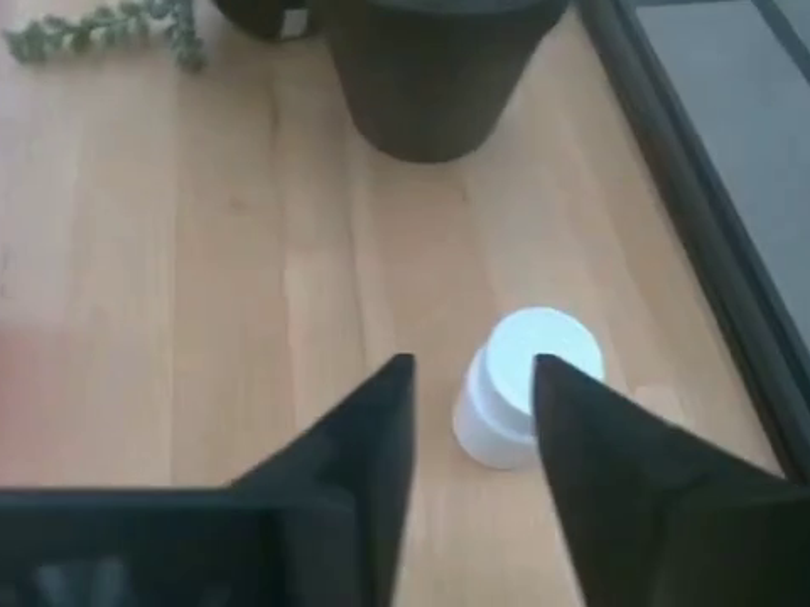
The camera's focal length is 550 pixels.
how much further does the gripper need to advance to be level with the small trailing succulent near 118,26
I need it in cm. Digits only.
24.3
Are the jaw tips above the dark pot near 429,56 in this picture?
No.
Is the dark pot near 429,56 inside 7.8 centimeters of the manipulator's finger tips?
No.
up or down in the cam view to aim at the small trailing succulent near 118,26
up
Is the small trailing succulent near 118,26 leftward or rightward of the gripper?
left
